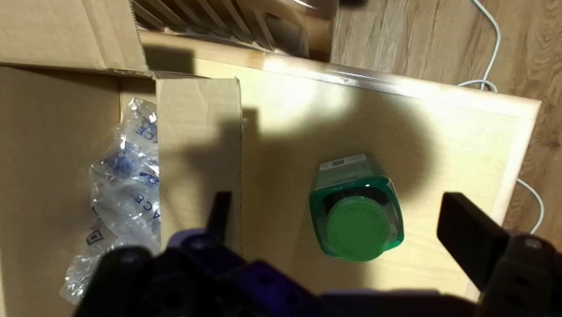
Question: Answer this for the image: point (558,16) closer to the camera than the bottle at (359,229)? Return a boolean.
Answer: False

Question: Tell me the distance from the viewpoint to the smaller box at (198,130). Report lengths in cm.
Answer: About 29.0 centimeters.

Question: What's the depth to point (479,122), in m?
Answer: About 0.513 meters.

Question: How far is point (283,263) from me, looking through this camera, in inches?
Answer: About 22.5 inches.

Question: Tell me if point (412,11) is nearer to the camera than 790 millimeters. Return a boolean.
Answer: False

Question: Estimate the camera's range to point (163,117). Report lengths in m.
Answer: About 0.302 meters.

